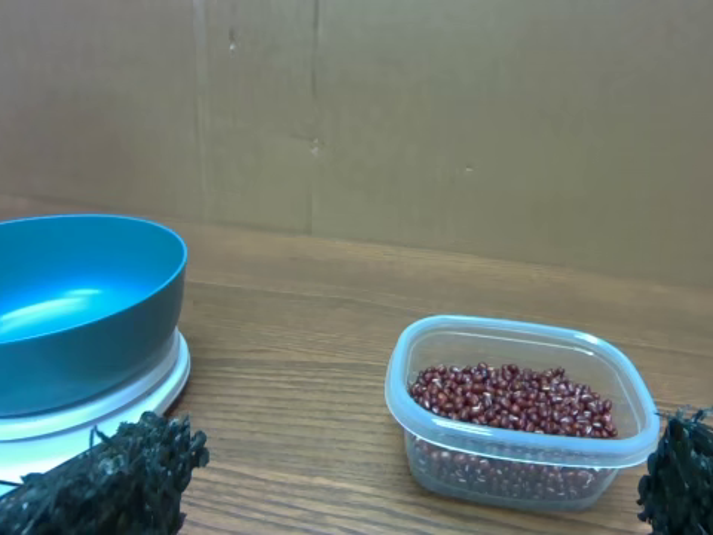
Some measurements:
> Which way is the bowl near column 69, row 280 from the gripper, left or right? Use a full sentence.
The lateral correction needed for the bowl near column 69, row 280 is to the left.
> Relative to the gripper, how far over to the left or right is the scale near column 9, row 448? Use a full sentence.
The sideways correction needed to align the end effector with the scale near column 9, row 448 is 23.2 centimeters left.
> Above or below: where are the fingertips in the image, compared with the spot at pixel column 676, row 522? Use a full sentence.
The fingertips appear above the spot at pixel column 676, row 522 in the image.
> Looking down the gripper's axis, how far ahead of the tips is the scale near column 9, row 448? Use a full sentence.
In the pointing direction, the distance still to close between the jaws and the scale near column 9, row 448 is 12.5 centimeters.
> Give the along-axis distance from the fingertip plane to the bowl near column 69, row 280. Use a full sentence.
Looking down the gripper's axis, the fingertips are behind the bowl near column 69, row 280 by 25.0 centimeters.
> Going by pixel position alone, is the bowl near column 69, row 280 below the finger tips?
No.
